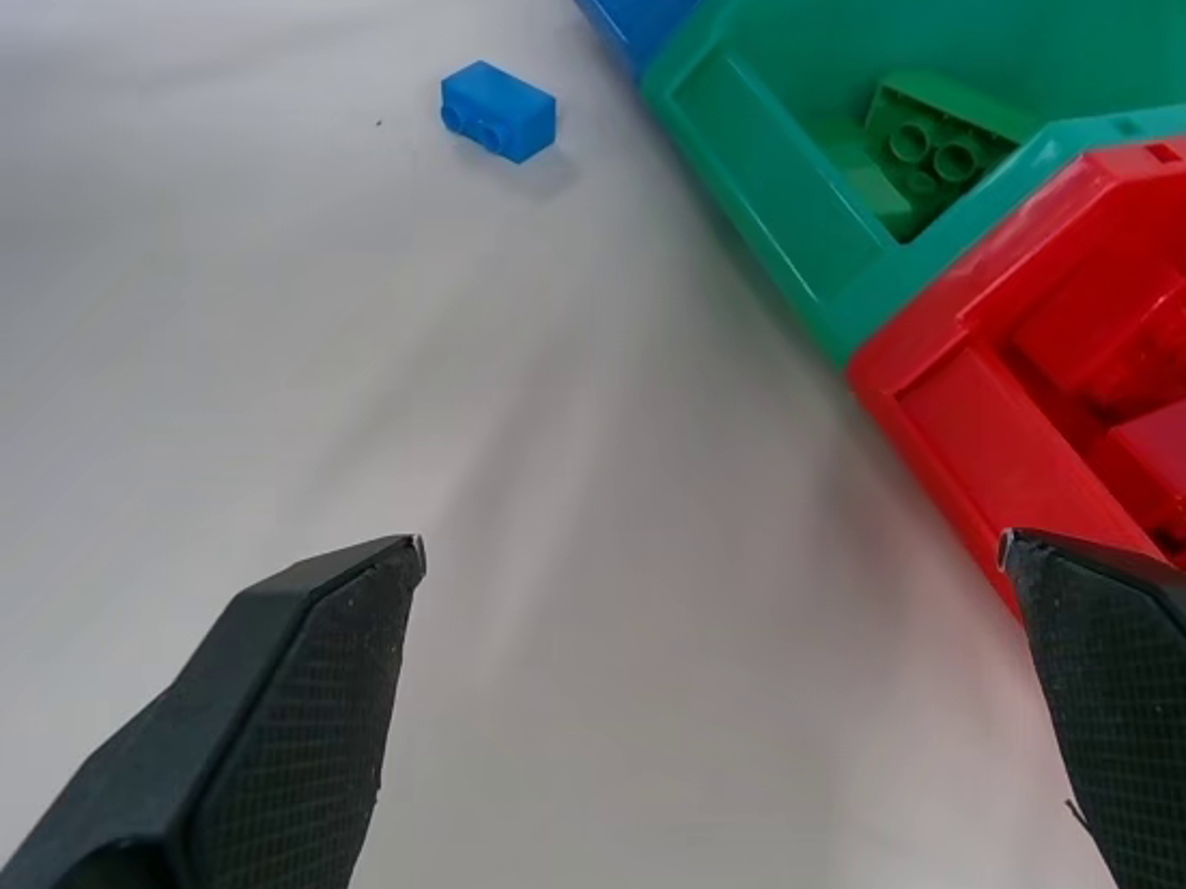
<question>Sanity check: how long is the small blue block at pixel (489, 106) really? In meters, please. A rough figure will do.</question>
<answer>0.04 m</answer>
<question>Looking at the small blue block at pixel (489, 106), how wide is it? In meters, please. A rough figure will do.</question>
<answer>0.02 m</answer>
